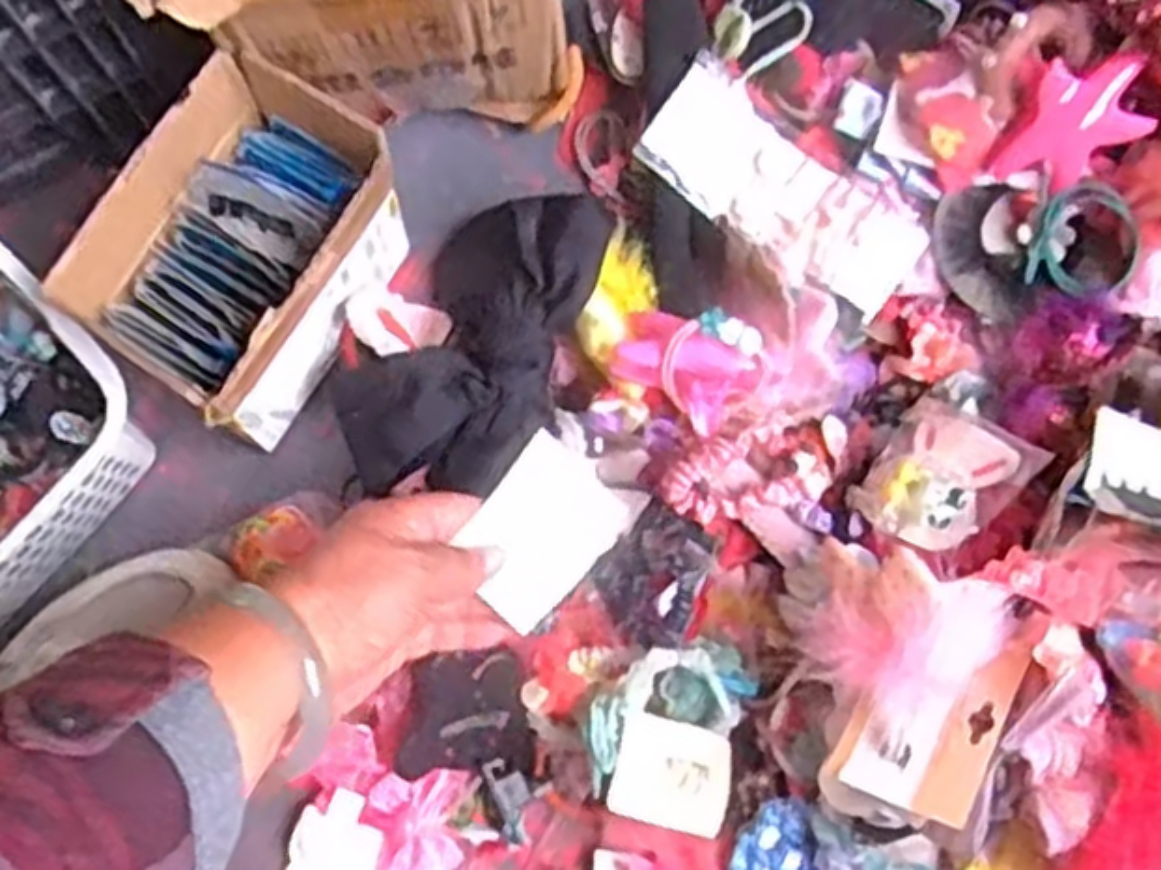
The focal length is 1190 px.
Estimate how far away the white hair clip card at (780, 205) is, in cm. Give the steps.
Edges: (660, 108), (904, 281)
Physical size ≈ 14.9 cm
Size in the image = √((904 - 660)² + (281 - 108)²) = 299 px
Distance = focal length × physical size / size in the image = 1190 × 14.9 / 299 = 59.3 cm
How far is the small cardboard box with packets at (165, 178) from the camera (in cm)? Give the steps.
Edges: (343, 108), (154, 377)
Physical size ≈ 15.2 cm
Size in the image = √((343 - 154)² + (377 - 108)²) = 329 px
Distance = focal length × physical size / size in the image = 1190 × 15.2 / 329 = 55.0 cm
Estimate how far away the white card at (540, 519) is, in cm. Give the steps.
Edges: (591, 467), (477, 594)
Physical size ≈ 7.5 cm
Size in the image = √((591 - 477)² + (594 - 467)²) = 171 px
Distance = focal length × physical size / size in the image = 1190 × 7.5 / 171 = 52.2 cm
